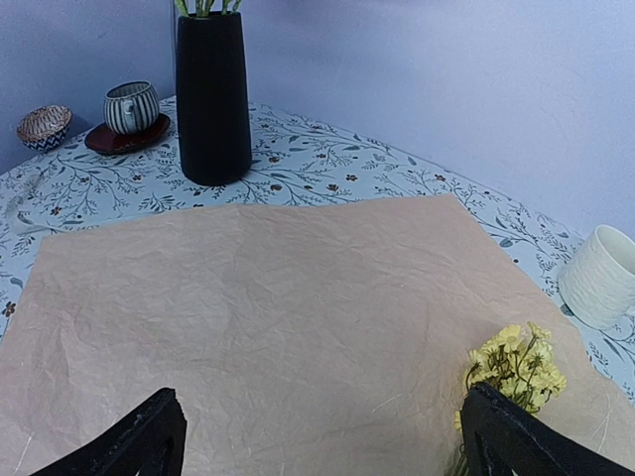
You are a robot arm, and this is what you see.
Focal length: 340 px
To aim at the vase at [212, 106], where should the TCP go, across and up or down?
12.1 centimeters left, then 7.0 centimeters up.
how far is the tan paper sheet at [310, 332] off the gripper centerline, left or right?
0.8 centimeters left.
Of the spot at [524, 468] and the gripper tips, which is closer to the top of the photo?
The gripper tips.
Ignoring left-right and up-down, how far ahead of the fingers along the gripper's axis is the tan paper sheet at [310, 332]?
Approximately 14.9 centimeters.
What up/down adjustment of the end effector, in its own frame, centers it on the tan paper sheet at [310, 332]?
10.0 centimeters down.
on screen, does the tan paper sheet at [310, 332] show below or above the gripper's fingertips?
Above.
